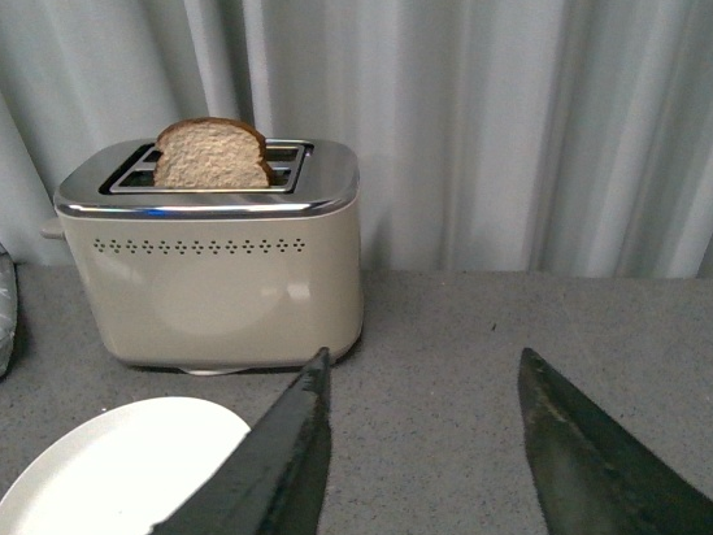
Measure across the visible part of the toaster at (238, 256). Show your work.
Real size ≈ 23.6 cm
Opposite edges: (73, 258), (359, 255)
Size in the image = sqrt((359 - 73)^2 + (258 - 255)^2) = 286 px
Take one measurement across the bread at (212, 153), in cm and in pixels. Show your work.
Real size ≈ 8.7 cm
Opposite edges: (161, 153), (264, 153)
Size in the image = 264 - 161 = 103 px
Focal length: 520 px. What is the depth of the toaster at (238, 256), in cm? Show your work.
Distance = focal length * real size / size in the image = 520 * 23.6 / 286 = 42.9 cm
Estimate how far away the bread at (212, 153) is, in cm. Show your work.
Distance = focal length * real size / size in the image = 520 * 8.7 / 103 = 43.9 cm
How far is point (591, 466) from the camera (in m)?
0.072
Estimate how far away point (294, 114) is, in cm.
58.9
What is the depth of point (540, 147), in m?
0.557
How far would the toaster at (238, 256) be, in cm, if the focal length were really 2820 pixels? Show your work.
Distance = focal length * real size / size in the image = 2820 * 23.6 / 286 = 232.7 cm
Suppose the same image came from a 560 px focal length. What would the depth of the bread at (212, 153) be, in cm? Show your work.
Distance = focal length * real size / size in the image = 560 * 8.7 / 103 = 47.3 cm
